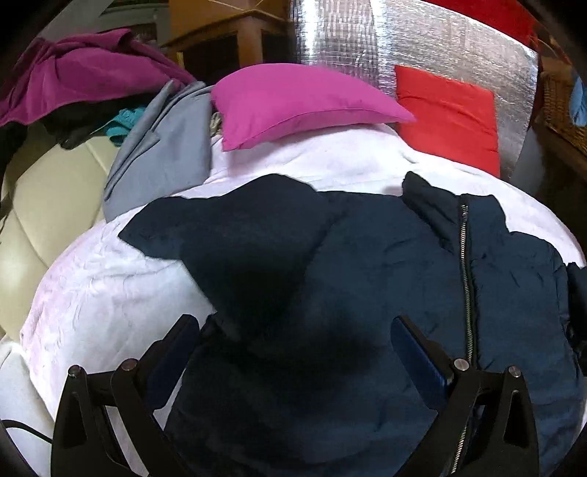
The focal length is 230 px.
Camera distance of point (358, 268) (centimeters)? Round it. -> roughly 20 cm
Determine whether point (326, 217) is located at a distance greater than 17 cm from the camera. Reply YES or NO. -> YES
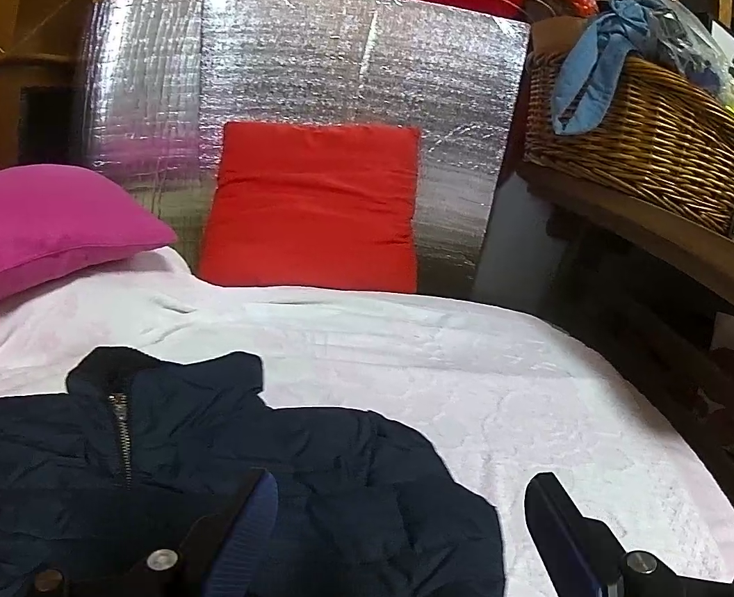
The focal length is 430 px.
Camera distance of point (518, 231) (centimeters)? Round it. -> roughly 95 cm
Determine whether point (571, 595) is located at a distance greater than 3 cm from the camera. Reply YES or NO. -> YES
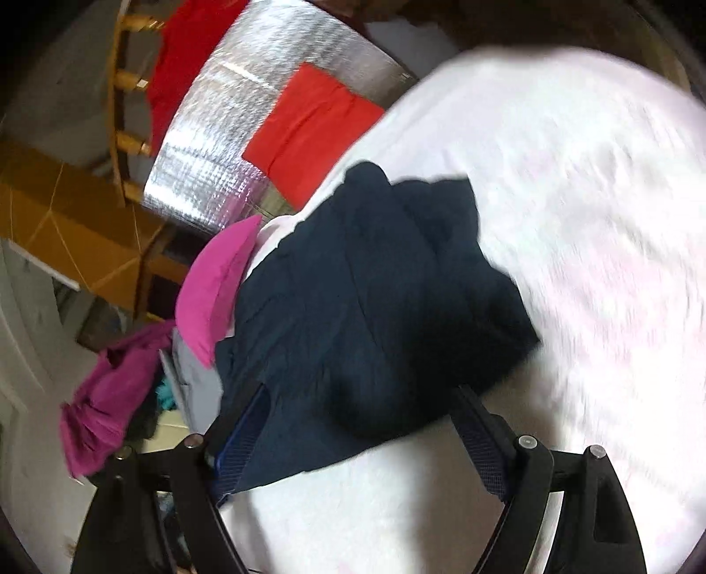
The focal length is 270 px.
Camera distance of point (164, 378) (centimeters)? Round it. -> roughly 73 cm
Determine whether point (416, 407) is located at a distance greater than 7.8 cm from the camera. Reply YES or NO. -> YES
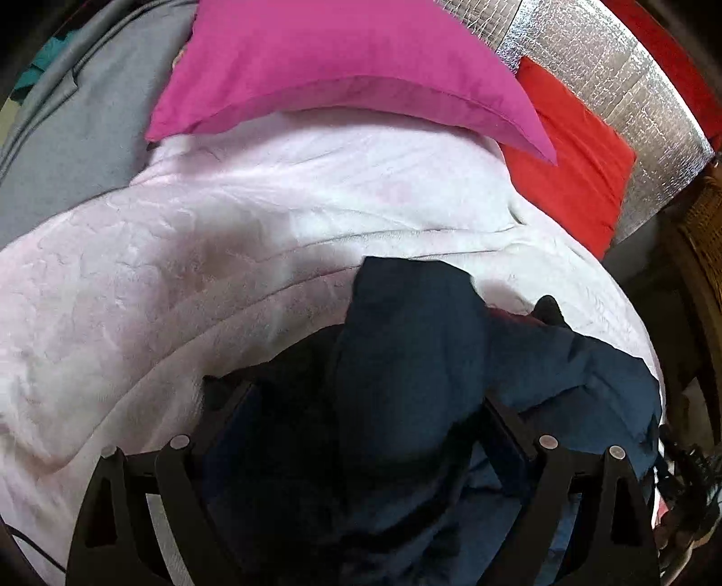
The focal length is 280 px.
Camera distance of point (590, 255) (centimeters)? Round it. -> roughly 37 cm
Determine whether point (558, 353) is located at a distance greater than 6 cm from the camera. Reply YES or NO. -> YES
